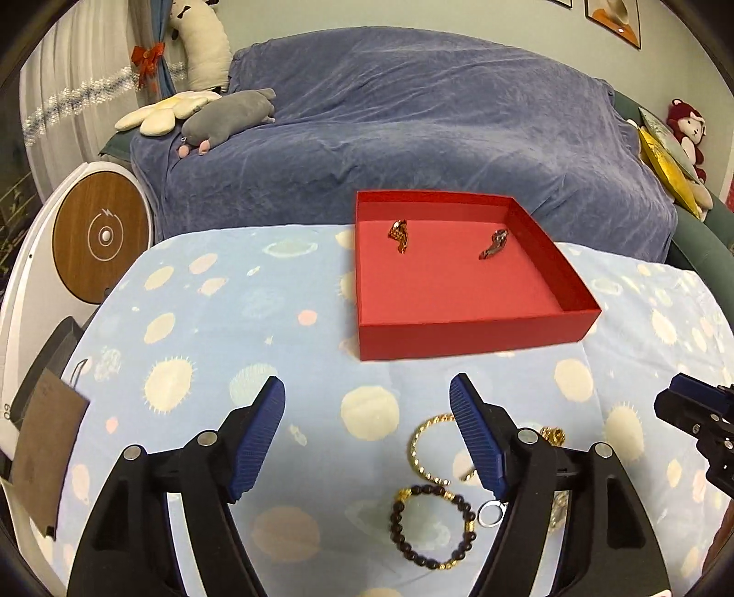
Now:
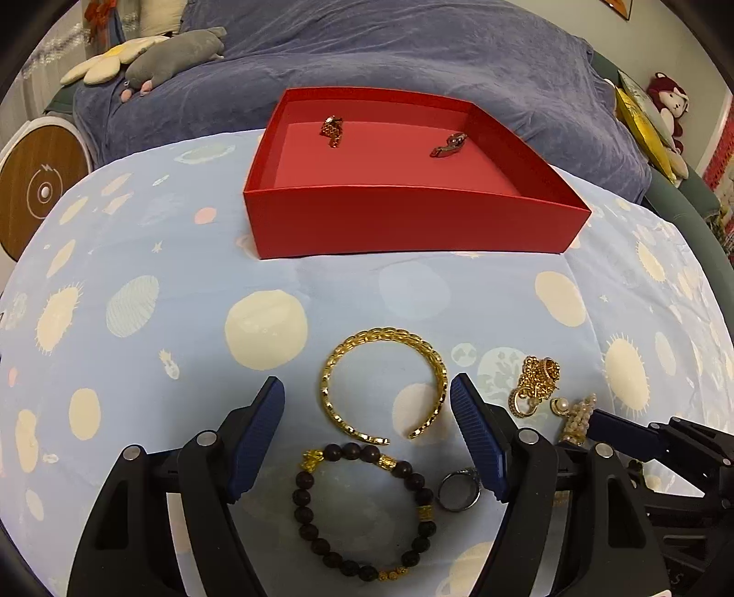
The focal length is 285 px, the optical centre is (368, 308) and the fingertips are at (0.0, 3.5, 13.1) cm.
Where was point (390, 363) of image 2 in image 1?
[452, 436]
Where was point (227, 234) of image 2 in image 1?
[330, 337]
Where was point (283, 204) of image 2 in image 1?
[385, 333]
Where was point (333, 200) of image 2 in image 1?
[421, 333]
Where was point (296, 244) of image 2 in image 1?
[389, 354]
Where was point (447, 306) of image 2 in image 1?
[490, 395]
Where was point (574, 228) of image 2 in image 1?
[588, 323]
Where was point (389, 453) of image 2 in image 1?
[450, 490]
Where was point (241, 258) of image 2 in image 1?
[346, 359]
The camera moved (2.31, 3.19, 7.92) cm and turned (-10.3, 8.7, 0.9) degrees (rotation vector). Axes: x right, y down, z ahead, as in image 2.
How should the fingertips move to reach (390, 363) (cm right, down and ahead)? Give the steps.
In image 1: (452, 436)
Lens distortion: too large to triangulate
Estimated depth ≈ 13.7 cm
Right of the camera = (x - centre x) · depth / focal length = (390 - 368) · 13.7 / 285 = 1.1 cm
Down from the camera = (y - centre y) · depth / focal length = (363 - 308) · 13.7 / 285 = 2.6 cm
From the fingertips = (right, down, depth) - fingertips = (1.1, 2.6, 13.7) - (0.0, 3.5, 13.1) = (1.1, -0.9, 0.6) cm
Between the fingers? maybe
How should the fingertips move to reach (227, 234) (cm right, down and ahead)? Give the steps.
In image 1: (330, 337)
Lens distortion: too large to triangulate
Estimated depth ≈ 17.5 cm
Right of the camera ≈ -9.8 cm
Down from the camera ≈ -5.1 cm
From the fingertips = (right, down, depth) - fingertips = (-9.8, -5.1, 17.5) - (0.0, 3.5, 13.1) = (-9.8, -8.6, 4.4) cm
Between the fingers? no
